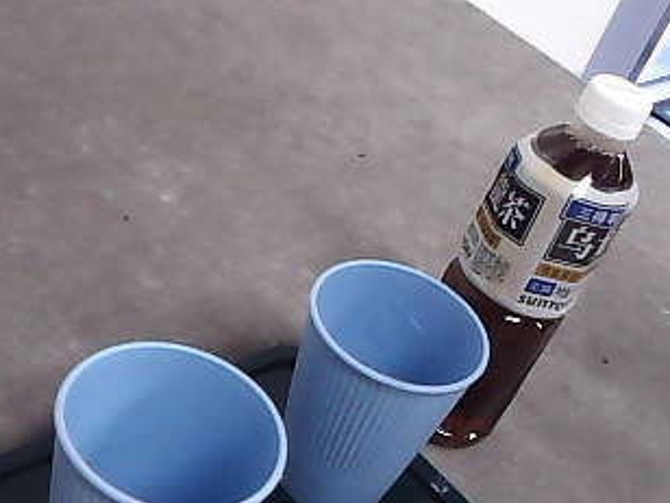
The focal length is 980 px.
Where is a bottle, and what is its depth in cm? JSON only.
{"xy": [560, 199], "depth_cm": 44.0}
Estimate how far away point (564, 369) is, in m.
0.62
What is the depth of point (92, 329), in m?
0.52
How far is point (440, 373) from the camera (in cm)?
44.8
